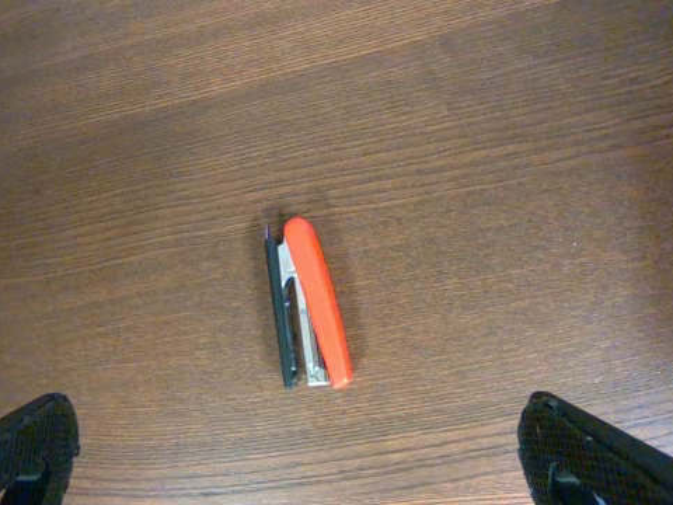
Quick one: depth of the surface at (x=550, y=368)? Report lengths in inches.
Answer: 10.6 in
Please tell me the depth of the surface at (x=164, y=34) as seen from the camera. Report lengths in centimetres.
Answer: 33.2 cm
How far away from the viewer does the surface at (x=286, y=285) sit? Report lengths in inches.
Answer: 11.0 in
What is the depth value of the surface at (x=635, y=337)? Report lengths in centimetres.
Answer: 26.5 cm
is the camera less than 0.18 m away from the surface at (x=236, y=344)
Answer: no
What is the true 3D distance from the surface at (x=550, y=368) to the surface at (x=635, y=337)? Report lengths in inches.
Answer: 1.9 in
